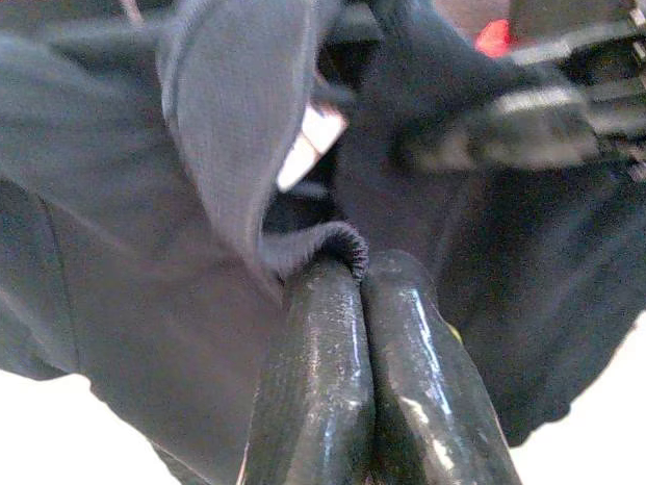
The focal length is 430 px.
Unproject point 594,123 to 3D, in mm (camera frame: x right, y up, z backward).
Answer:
(76, 33, -117)

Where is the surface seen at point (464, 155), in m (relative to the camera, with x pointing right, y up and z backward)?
(0.046, 0.028, -0.135)

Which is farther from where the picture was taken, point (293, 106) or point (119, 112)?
point (119, 112)

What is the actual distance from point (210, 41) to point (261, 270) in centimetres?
4.8

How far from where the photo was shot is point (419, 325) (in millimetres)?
61

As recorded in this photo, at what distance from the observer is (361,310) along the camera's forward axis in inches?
2.76

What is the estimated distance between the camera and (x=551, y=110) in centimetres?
12.0

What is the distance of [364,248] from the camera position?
72 mm

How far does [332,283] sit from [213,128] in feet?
0.140

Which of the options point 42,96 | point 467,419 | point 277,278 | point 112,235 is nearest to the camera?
point 467,419

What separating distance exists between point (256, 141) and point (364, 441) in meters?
0.057

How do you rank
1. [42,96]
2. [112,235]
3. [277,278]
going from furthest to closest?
[112,235] > [42,96] > [277,278]

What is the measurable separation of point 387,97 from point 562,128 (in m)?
0.055

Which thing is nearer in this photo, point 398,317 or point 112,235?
point 398,317

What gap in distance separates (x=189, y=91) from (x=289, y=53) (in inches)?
0.91

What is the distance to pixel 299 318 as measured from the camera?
0.198 feet

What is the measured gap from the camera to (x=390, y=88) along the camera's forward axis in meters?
0.141

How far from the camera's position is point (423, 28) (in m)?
0.132

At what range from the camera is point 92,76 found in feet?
0.369

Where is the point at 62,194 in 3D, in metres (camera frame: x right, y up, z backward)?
(-0.075, 0.014, -0.121)

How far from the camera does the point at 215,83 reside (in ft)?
0.281

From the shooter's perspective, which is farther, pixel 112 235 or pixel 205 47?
pixel 112 235
